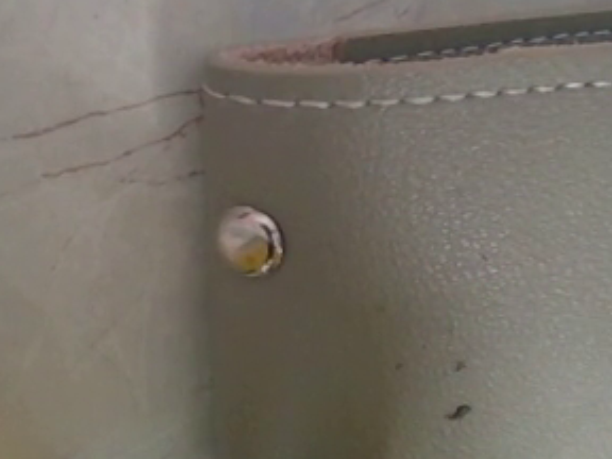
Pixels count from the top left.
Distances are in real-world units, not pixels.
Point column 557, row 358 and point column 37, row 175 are 0.06 meters apart.
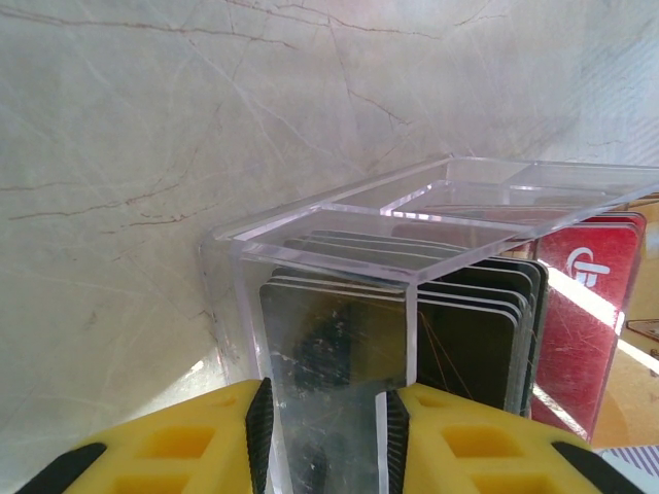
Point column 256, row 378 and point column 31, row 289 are 0.06 meters apart.
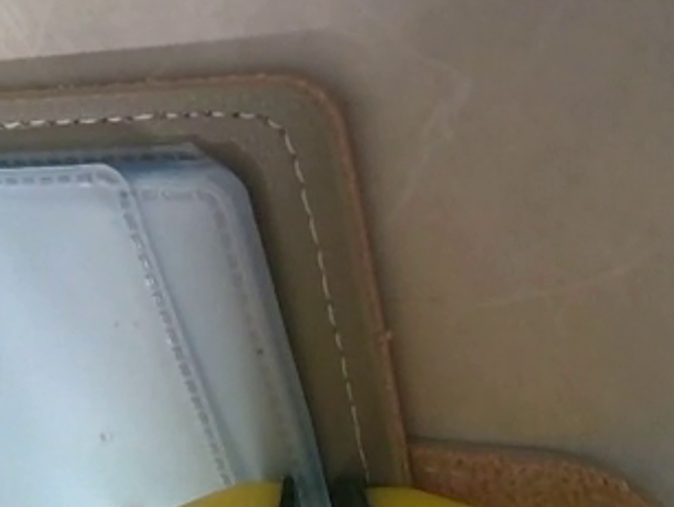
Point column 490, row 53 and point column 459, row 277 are 0.02 meters apart.
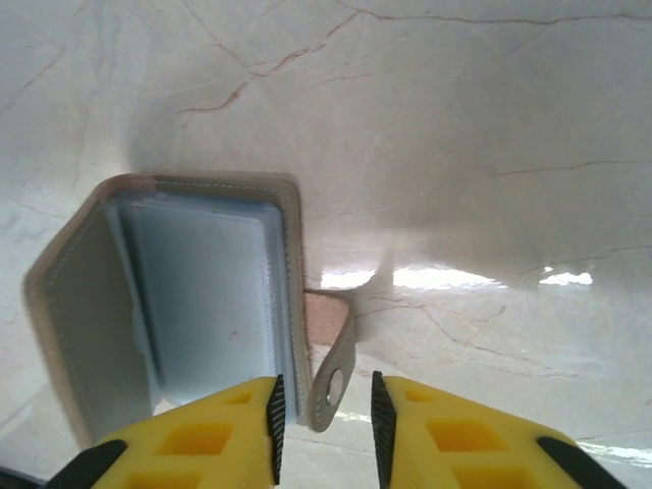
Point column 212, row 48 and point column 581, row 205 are 0.11 meters apart.
